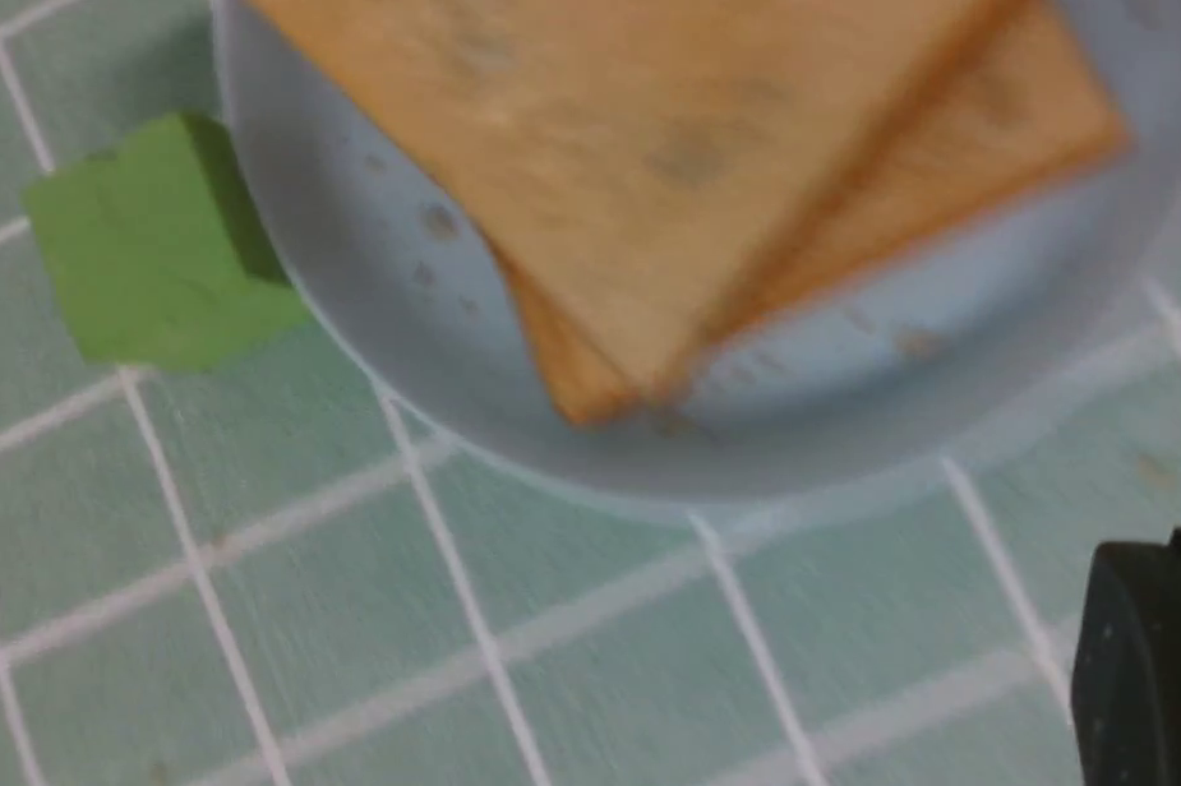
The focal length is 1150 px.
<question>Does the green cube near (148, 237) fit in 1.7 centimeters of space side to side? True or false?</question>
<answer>False</answer>
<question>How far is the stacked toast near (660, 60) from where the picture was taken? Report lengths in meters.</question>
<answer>0.198 meters or so.</answer>
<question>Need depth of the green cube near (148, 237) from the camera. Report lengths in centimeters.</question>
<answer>Depth: 21.2 centimeters.</answer>
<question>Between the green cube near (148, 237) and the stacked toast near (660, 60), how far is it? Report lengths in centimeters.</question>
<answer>Around 10.0 centimeters, point to point.</answer>
